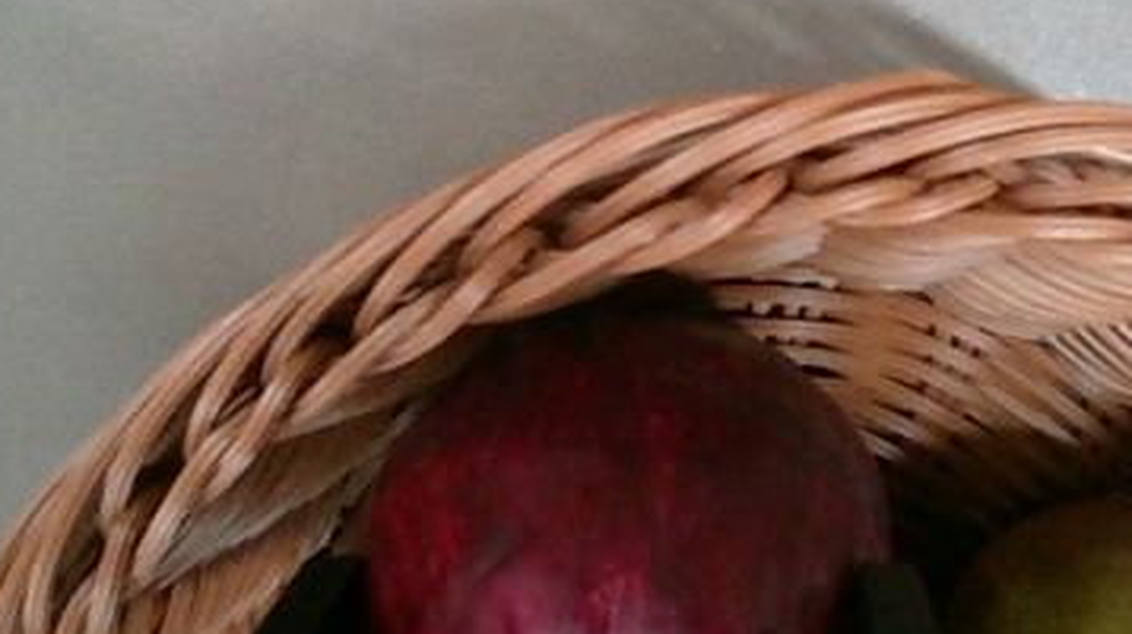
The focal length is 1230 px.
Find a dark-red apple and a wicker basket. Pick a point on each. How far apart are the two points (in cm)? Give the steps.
Dark-red apple: at (613, 616), depth ≈ 12.3 cm
Wicker basket: at (930, 185), depth ≈ 14.1 cm
Offset in the image plane ≈ 5.6 cm
Depth offset = 14.1 − 12.3 = 1.8 cm
Total distance = √(offset in the image plane² + depth offset²) = √(5.6² + 1.8²) = 5.9 cm
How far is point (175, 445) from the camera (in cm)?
14.1
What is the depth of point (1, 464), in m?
0.207
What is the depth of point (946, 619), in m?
0.190
